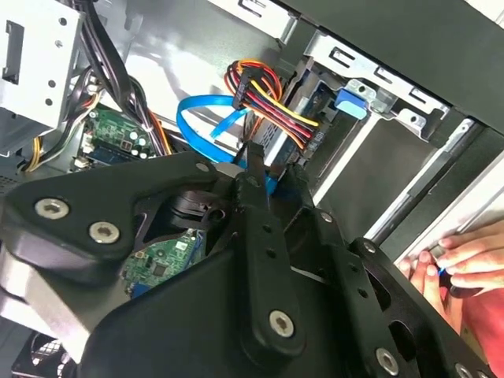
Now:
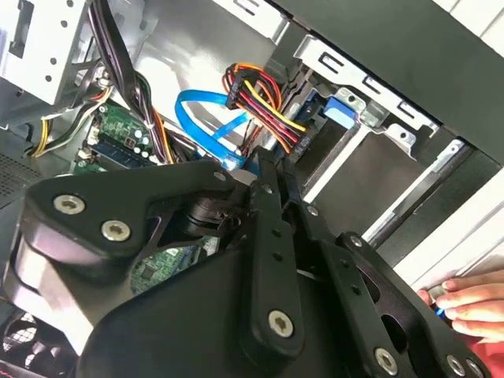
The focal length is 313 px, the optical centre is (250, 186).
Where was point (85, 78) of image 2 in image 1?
[76, 88]
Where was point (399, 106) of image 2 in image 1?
[411, 93]
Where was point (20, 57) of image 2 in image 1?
[16, 83]
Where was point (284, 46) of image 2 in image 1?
[293, 45]
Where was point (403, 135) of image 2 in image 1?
[413, 118]
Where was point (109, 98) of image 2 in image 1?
[99, 103]
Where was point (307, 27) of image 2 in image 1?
[316, 24]
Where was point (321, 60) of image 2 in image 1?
[332, 55]
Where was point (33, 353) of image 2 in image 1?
[62, 363]
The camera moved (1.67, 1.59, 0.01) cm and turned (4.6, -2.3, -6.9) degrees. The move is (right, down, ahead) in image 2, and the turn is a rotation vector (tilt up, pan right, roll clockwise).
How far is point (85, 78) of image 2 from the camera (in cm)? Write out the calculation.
Match in image 1: (76, 88)
Lens distortion: small
With the camera's turn undone = (76, 88) rotated by (-4.6, 2.3, 6.9) degrees = (107, 98)
Disparity in x = 107 - 85 = 22 px
Pixels from centre = 107 - 250 = -143 px
Depth = (focal length · move right - pixels from centre · move ahead) / disparity = (313 · 1.67 - (-143) · 0.01) / 22 = (522.71 - (-1.43)) / 22 = 524.14 / 22 = 23.8 cm
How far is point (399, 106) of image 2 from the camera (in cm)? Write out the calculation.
Match in image 1: (411, 93)
Lens distortion: small
With the camera's turn undone = (411, 93) rotated by (-4.6, 2.3, 6.9) degrees = (433, 139)
Disparity in x = 433 - 399 = 34 px
Pixels from centre = 433 - 250 = 183 px
Depth = (focal length · move right - pixels from centre · move ahead) / disparity = (313 · 1.67 - 183 · 0.01) / 34 = (522.71 - 1.83) / 34 = 520.88 / 34 = 15.3 cm
